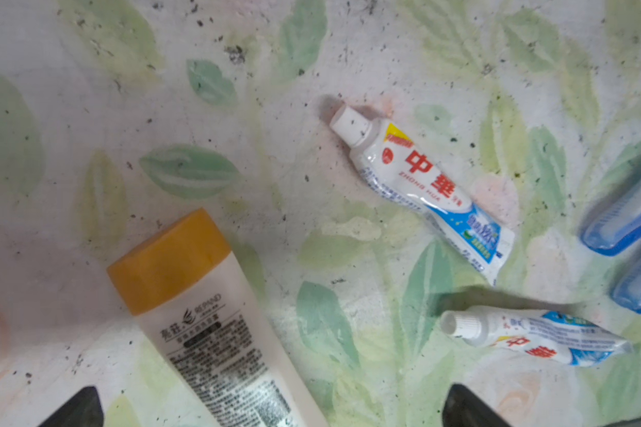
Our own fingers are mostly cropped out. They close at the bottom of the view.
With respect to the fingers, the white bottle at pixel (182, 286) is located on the left.
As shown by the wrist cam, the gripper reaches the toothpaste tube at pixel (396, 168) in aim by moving up.
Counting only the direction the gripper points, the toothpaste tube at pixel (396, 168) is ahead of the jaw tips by three inches.
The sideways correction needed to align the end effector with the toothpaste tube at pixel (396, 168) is two inches to the right.
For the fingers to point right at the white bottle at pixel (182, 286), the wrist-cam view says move up.
